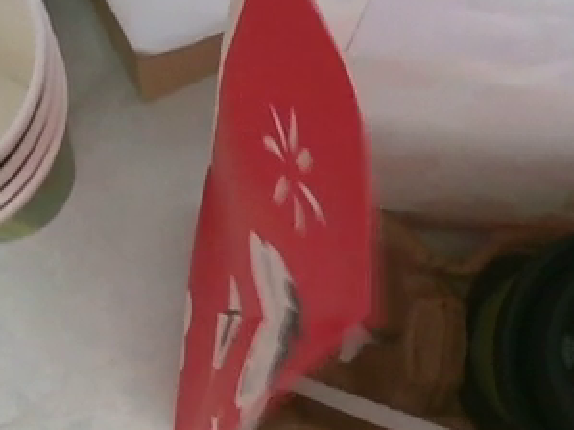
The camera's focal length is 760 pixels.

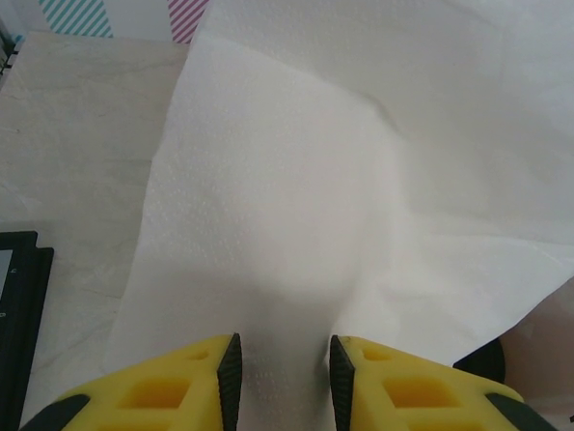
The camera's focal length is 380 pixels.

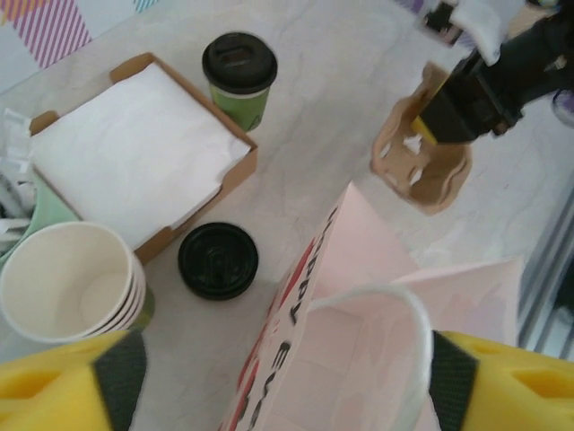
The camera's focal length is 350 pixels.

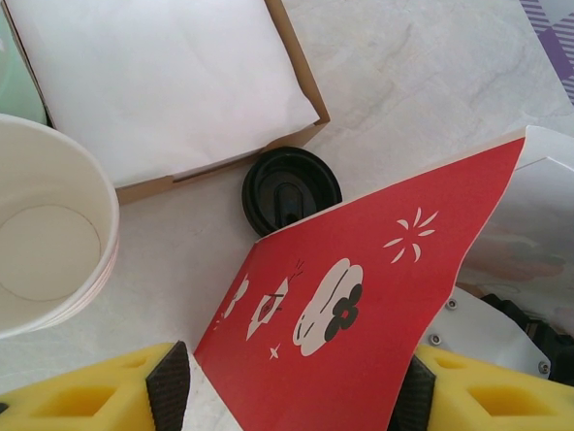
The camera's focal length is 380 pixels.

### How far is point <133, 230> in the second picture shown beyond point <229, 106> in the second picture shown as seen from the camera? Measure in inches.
Something like 12.2 in.

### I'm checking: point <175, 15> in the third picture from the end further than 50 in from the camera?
no

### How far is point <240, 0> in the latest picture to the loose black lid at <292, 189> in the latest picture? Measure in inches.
The distance is about 6.9 in.

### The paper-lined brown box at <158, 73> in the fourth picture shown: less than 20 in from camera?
yes

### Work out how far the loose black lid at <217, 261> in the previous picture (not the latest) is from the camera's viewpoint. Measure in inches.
It's about 16.1 in away.

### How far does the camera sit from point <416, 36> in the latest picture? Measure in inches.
Close to 18.8 in.

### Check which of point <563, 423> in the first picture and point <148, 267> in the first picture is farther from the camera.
The more distant is point <148, 267> in the first picture.

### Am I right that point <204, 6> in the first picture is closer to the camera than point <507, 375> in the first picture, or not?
no

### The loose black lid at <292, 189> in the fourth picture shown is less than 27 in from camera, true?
yes

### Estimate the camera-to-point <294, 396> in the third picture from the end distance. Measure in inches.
Estimated at 3.6 in.

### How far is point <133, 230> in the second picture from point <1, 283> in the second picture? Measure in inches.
That's roughly 5.0 in.

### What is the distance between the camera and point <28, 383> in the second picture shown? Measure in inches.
It's about 13.1 in away.

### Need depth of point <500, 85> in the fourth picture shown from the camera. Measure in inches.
Estimated at 20.5 in.

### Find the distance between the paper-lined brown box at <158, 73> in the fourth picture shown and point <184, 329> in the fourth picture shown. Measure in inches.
It's about 8.1 in.

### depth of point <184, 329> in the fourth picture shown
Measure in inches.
Point <184, 329> in the fourth picture shown sits about 12.1 in away.

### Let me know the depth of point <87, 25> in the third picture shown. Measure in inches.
Depth: 20.3 in.

